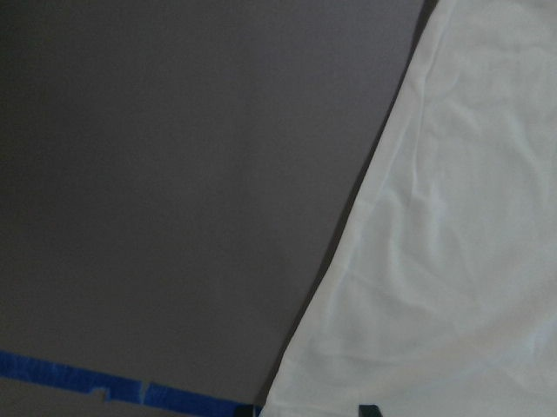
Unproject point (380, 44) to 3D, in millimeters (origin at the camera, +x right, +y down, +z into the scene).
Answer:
(45, -74, 179)

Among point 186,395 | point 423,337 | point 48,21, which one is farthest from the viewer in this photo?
point 423,337

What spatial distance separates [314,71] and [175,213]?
3.31 inches

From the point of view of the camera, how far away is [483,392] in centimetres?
21.5

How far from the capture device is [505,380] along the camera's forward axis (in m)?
0.22

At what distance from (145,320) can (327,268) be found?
0.08m

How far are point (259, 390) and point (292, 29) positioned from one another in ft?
0.52

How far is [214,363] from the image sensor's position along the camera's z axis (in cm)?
17.6

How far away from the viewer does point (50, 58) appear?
0.487ft

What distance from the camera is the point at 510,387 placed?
0.22m

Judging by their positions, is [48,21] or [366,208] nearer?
[48,21]

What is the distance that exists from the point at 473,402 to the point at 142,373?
0.17 m

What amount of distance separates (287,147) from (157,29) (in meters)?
0.07

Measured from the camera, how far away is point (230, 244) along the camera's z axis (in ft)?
0.57

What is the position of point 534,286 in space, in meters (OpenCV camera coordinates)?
(0.136, 0.040, 0.215)

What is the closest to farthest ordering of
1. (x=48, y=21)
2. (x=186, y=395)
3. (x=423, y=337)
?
(x=48, y=21) < (x=186, y=395) < (x=423, y=337)

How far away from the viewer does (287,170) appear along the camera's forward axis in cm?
17.5

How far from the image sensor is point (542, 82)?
20.3cm

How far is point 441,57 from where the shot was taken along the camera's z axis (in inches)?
7.38

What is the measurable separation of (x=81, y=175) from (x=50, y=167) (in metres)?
0.01

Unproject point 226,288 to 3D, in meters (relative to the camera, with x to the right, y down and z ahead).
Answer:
(-0.022, 0.034, 0.174)

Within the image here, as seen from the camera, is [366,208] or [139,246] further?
[366,208]

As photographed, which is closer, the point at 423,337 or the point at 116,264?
the point at 116,264
